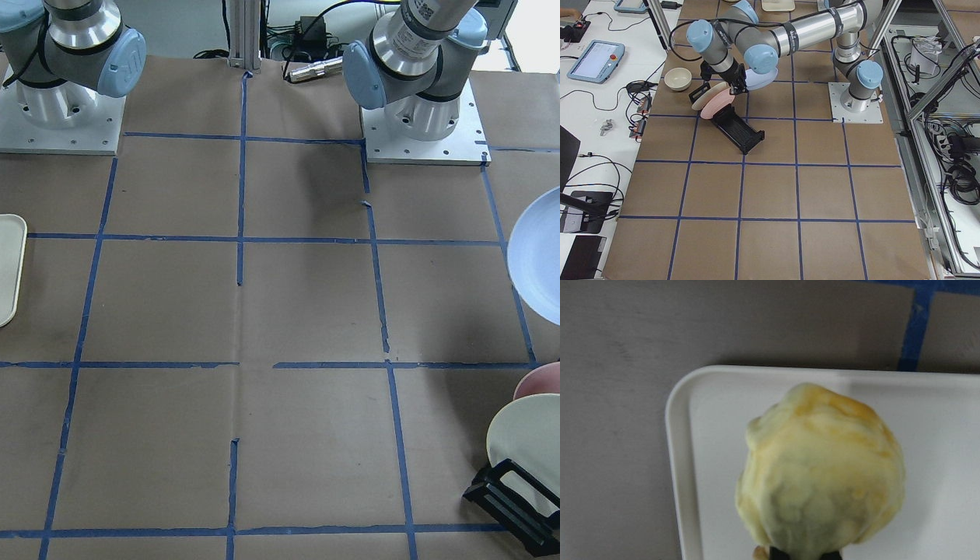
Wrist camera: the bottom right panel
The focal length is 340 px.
Which is farther out, the loaf located at [822, 479] or the tray located at [949, 493]?
A. the tray
B. the loaf
-> A
would the loaf located at [822, 479] be more than 20 cm across
A. Yes
B. No
-> B
Estimate, in the real 3D scene, the distance from the tray located at [949, 493] to the loaf located at [822, 479].
A. 11.7 cm
B. 5.8 cm
-> A
